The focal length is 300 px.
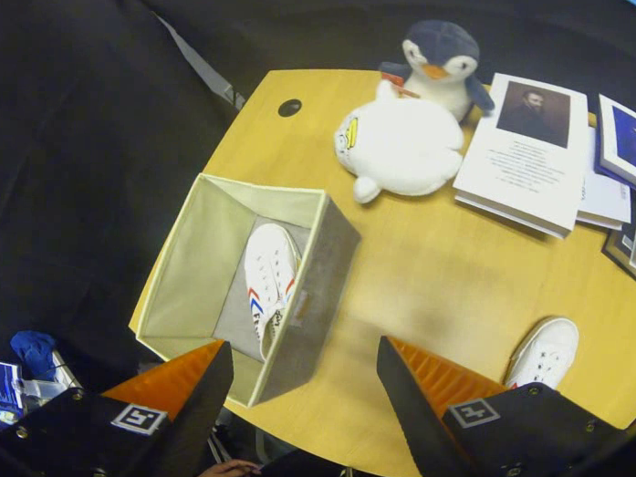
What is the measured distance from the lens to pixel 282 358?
267mm

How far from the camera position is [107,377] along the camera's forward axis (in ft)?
2.511

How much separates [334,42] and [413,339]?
65.7 centimetres

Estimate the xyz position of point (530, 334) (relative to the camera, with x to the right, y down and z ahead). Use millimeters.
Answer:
(276, 144, 296)

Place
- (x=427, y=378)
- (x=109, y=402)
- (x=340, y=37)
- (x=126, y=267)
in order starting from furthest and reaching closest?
(x=126, y=267)
(x=340, y=37)
(x=427, y=378)
(x=109, y=402)

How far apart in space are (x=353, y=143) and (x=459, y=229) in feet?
0.657

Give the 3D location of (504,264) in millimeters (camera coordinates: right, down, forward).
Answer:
(251, 42, 347)

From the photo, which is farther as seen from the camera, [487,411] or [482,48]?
[482,48]

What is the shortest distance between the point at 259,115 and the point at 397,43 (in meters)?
0.358

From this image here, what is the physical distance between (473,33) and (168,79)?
2.776 feet

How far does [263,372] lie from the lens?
241 millimetres

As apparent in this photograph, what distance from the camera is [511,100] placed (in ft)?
1.106

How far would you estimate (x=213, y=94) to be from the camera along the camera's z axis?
35.42 inches

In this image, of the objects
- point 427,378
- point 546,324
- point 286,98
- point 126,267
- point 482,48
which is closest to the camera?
point 427,378

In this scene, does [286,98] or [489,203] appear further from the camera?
[286,98]

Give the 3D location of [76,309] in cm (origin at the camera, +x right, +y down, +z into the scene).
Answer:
(-76.0, 27.2, 69.6)

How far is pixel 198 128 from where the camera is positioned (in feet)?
2.846

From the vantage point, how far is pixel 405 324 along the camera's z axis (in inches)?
14.48

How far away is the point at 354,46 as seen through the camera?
501 mm

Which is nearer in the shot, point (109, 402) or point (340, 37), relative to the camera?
point (109, 402)

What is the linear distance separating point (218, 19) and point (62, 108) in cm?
50.5

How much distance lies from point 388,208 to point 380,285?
0.132 m

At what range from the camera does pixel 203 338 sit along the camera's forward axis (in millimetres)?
411
